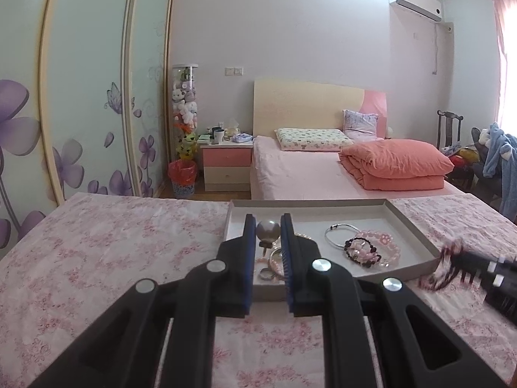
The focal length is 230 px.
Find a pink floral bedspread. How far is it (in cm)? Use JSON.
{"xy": [83, 256], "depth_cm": 26.1}
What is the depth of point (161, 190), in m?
2.034
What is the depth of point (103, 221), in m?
0.361
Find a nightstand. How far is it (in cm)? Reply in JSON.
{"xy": [226, 162], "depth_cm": 204.7}
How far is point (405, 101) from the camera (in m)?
2.428
